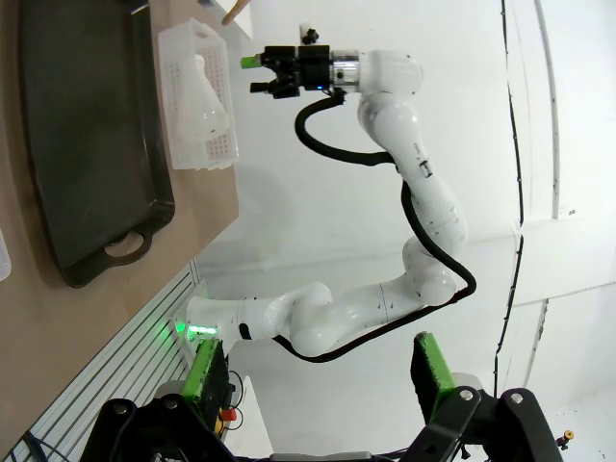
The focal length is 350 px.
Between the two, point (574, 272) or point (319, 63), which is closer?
point (319, 63)

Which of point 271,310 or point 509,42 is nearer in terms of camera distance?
point 271,310

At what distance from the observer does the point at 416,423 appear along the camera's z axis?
2.066 m

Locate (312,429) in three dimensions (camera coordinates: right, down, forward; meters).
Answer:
(0.031, 1.292, 2.076)

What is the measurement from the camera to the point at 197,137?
57.9cm

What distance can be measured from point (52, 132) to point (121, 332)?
0.445m

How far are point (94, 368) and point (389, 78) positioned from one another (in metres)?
0.742

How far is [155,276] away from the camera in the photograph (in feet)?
1.699

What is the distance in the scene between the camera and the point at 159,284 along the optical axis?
0.527 meters

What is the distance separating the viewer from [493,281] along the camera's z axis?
5.923ft

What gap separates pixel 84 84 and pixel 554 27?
2257 mm

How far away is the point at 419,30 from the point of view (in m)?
1.456

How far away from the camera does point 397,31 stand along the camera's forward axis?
1464mm

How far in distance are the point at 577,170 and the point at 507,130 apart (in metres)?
0.594

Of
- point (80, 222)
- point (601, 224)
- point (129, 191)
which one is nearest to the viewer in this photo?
point (80, 222)

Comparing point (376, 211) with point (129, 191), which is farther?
point (376, 211)

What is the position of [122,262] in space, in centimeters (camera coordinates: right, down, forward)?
(-22.8, 3.3, 38.7)

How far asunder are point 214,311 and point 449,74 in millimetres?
1519

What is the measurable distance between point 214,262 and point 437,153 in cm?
127.7

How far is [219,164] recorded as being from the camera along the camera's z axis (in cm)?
70.3

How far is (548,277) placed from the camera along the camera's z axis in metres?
1.810

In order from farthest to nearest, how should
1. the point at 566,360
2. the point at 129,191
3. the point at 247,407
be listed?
the point at 566,360 > the point at 247,407 > the point at 129,191

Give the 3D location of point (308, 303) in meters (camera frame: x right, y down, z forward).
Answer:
(0.002, 0.178, 0.902)
